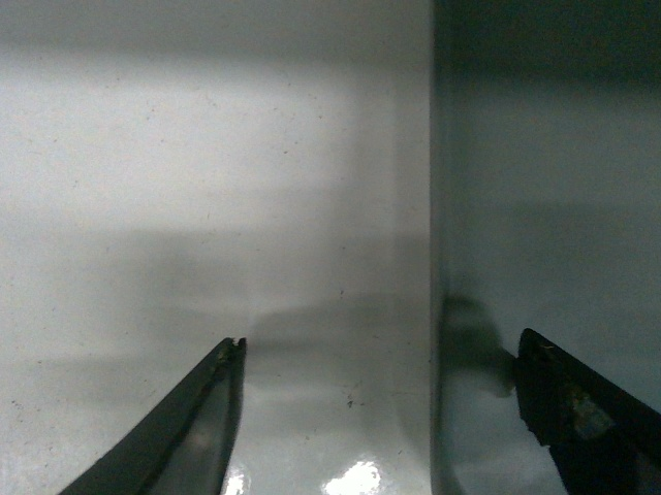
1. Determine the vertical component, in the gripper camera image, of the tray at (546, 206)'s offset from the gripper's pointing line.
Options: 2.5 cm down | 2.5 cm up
2.5 cm up
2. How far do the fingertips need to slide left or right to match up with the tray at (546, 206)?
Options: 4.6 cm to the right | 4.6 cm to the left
4.6 cm to the right
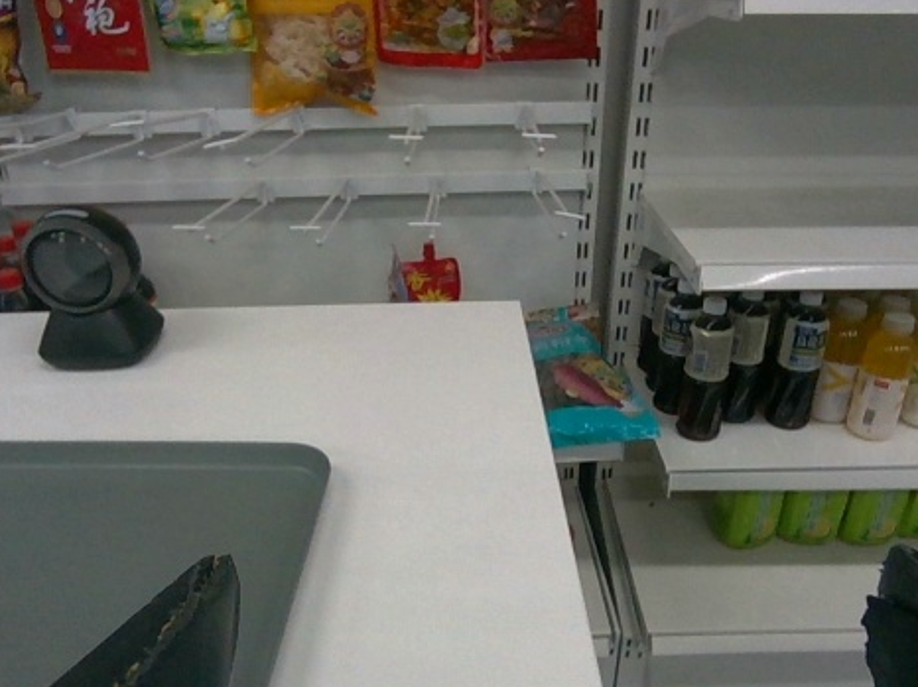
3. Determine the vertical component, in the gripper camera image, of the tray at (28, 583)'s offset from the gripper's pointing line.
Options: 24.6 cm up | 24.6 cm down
24.6 cm down
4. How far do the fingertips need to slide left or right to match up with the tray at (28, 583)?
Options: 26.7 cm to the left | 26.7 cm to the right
26.7 cm to the left
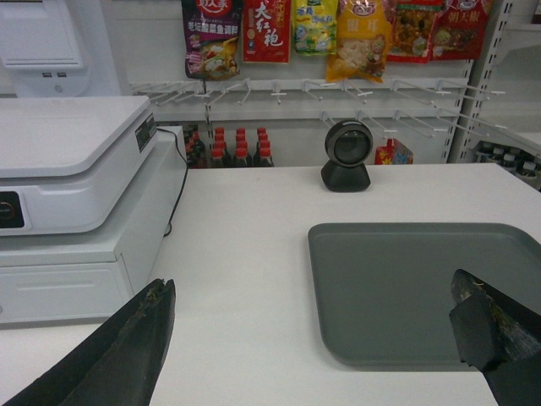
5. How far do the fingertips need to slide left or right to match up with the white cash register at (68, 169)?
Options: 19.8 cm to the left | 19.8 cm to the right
19.8 cm to the left
